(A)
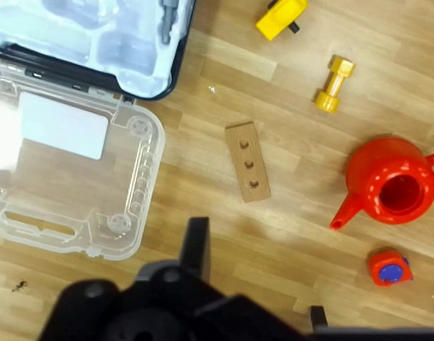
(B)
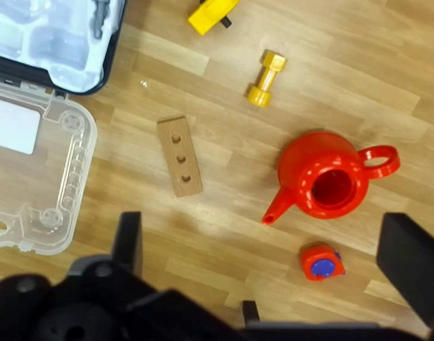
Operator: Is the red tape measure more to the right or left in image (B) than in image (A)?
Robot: left
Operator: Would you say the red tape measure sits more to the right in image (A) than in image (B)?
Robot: yes
